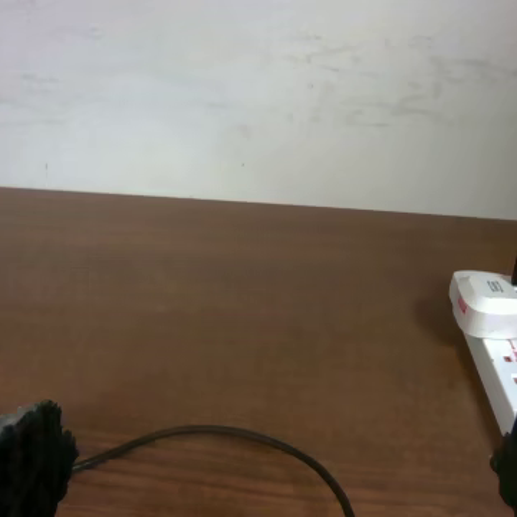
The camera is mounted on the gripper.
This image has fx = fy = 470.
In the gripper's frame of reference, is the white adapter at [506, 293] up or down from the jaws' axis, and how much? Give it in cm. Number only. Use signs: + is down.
10.1
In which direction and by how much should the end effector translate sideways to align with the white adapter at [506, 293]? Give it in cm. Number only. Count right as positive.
16.3
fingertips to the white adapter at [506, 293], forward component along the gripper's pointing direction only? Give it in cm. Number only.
23.8
